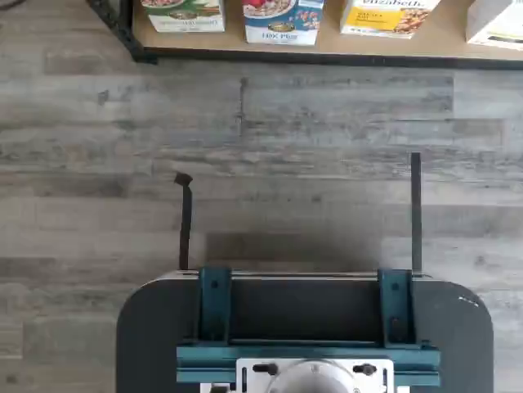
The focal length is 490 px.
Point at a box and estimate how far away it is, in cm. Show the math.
Location: (169, 15)
Edges: (149, 16), (223, 16)
Span in pixels = 223 - 149 = 74 px
Real span ≈ 12.6 cm
Distance = focal length * real span / span in pixels = 490 * 12.6 / 74 = 83.4 cm
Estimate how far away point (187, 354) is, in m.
0.529
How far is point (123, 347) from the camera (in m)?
0.614
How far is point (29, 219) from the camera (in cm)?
100.9
